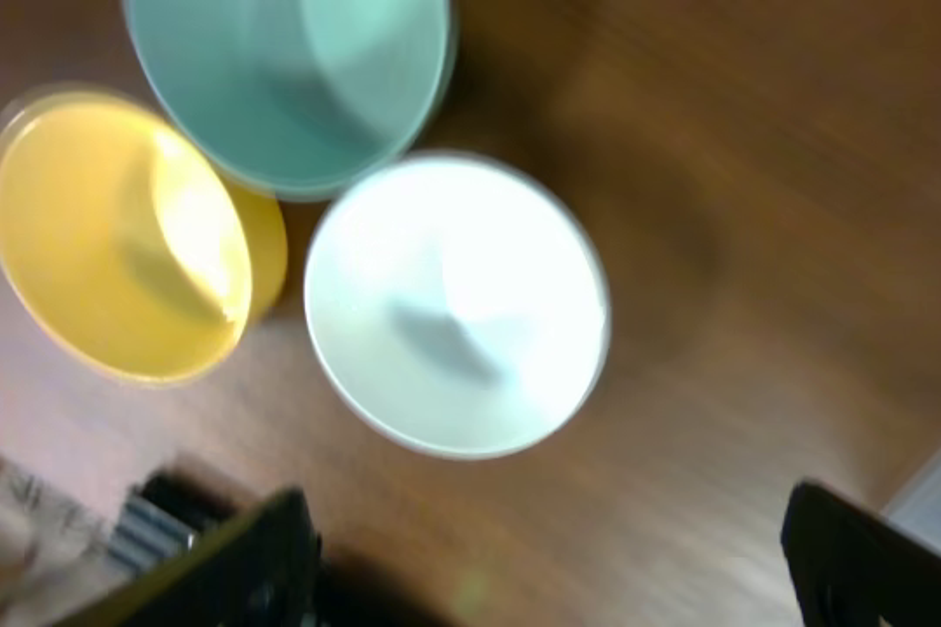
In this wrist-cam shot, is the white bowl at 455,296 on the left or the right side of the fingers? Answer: Left.
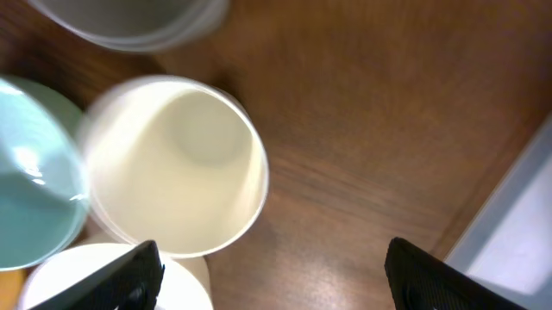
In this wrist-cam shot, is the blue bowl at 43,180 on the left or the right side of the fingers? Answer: Left.
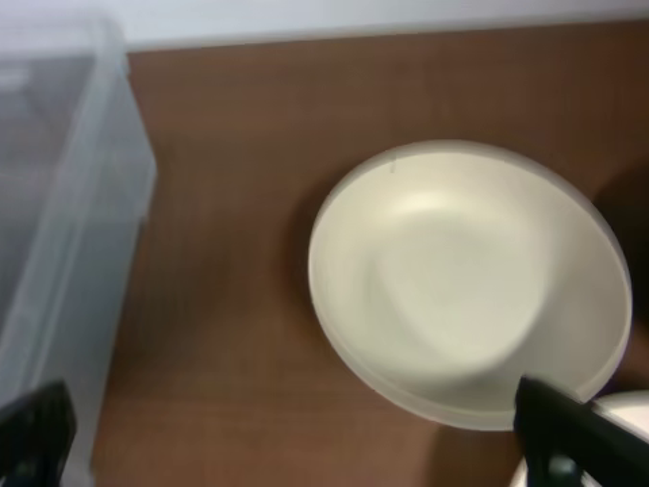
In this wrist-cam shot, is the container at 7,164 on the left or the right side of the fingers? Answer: Left.
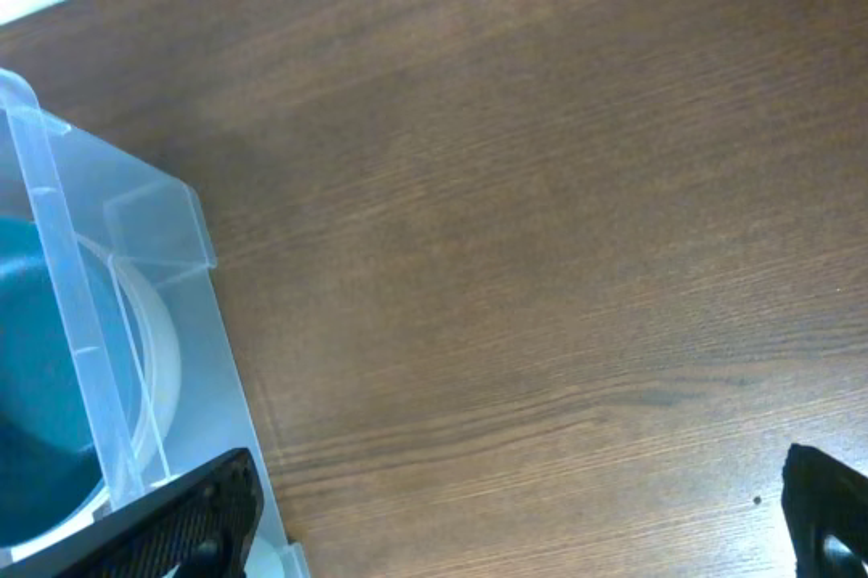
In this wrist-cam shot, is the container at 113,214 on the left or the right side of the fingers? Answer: Left.
